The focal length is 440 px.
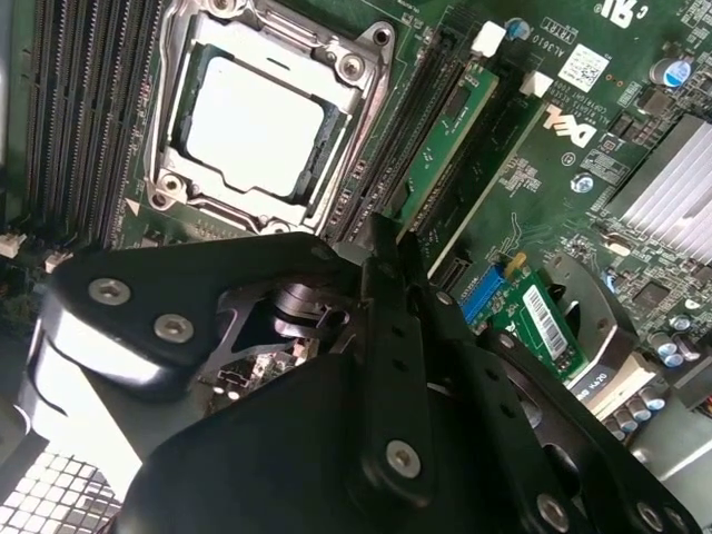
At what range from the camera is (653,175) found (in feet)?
0.514

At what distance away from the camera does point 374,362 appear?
82 mm

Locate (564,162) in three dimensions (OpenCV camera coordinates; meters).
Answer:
(0.080, -0.038, 0.167)

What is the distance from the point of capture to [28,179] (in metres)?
0.182

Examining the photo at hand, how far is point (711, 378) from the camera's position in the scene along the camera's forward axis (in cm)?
19.2

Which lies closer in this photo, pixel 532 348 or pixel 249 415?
pixel 249 415

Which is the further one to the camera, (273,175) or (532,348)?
(273,175)

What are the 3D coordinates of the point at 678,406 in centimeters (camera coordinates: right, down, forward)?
(16.2, 7.1, 21.8)

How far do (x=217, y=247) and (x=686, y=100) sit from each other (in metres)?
0.166

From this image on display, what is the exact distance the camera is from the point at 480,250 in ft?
0.617

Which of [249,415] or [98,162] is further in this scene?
[98,162]

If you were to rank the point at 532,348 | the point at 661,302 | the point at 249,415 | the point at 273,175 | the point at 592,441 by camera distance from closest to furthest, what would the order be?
the point at 249,415
the point at 592,441
the point at 532,348
the point at 273,175
the point at 661,302

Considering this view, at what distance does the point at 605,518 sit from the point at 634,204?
0.391 ft

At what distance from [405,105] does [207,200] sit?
0.283 feet

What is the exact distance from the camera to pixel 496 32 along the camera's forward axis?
0.130 metres

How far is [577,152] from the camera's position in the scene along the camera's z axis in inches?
6.48

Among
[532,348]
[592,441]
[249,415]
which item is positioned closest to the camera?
[249,415]

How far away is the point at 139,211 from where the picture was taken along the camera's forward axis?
0.188 metres

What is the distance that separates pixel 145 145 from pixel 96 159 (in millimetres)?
22

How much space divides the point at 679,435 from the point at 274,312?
219 millimetres

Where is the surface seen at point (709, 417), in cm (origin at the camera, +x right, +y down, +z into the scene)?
(15.7, 6.8, 19.2)

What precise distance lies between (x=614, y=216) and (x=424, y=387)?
0.128m

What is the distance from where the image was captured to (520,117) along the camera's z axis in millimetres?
138
